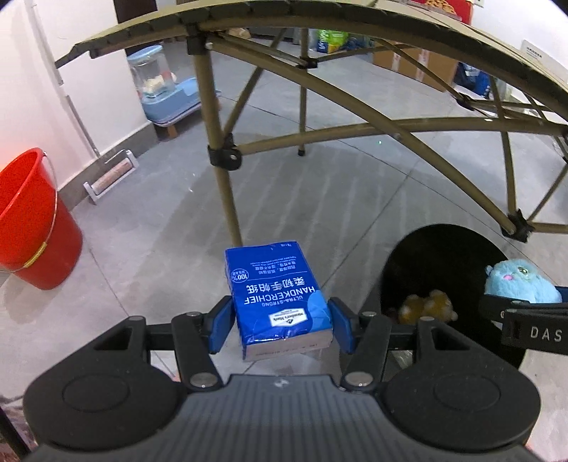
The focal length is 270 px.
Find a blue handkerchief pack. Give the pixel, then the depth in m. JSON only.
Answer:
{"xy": [277, 295], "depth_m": 0.139}

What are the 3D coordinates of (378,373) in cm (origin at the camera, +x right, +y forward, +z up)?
(2.6, 6.2, -3.7)

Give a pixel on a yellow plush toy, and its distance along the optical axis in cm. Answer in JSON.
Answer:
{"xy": [428, 307], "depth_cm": 37.0}

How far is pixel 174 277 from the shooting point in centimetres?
55.9

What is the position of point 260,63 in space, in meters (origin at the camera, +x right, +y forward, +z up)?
(-0.020, 0.199, 0.155)

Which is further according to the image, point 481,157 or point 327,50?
point 327,50

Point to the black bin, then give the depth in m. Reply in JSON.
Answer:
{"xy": [419, 256], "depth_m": 0.334}

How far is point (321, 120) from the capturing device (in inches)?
36.02

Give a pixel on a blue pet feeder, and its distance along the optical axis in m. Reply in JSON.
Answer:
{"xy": [167, 96], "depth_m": 0.781}

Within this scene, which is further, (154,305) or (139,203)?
(139,203)

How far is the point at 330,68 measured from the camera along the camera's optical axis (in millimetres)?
1299

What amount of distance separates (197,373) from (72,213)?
3.112 ft

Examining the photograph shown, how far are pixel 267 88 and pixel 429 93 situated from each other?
89.0 cm

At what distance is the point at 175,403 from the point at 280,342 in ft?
0.26

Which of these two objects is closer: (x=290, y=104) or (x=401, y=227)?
(x=401, y=227)

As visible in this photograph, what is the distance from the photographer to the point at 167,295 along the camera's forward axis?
0.53 meters

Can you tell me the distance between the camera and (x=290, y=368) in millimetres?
449

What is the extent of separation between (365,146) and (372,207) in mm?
277

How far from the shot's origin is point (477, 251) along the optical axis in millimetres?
289

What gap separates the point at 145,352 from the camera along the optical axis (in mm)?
73

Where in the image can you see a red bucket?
(32, 227)

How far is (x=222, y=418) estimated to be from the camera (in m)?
0.05
